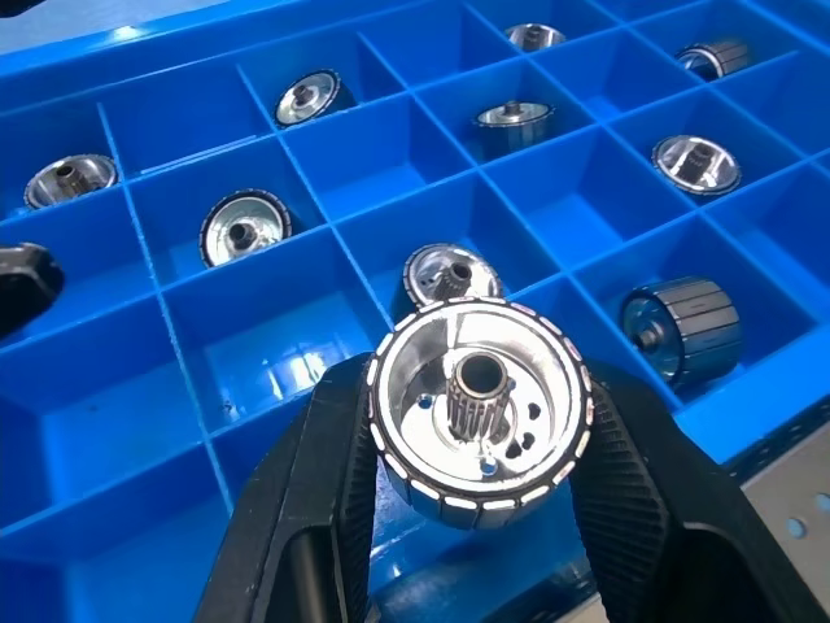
Q1. Does the shiny toothed metal roller at [480, 399] fit in 0.08m of space side to side? Reply YES or NO.
A1. YES

Q2. Compute the norm of the vector from the blue tray at [148, 392] to the shiny toothed metal roller at [480, 399].
A2. 0.14m

Q3. Find which of the blue tray and the shiny toothed metal roller at [480, 399] lies farther from the camera.
A3. The blue tray

